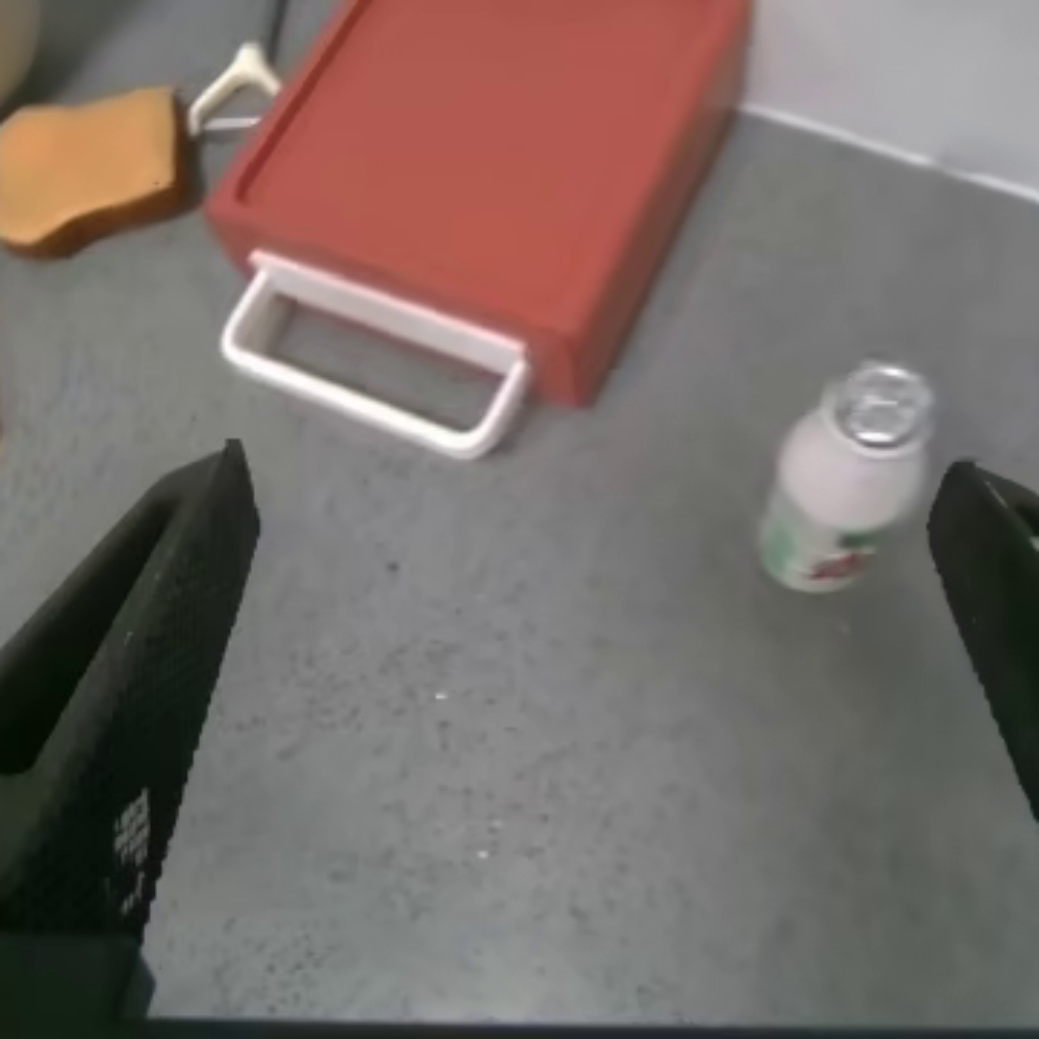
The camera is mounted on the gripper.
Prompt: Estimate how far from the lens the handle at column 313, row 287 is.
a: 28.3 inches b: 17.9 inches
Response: b

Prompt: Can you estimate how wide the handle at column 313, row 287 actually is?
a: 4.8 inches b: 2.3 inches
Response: b

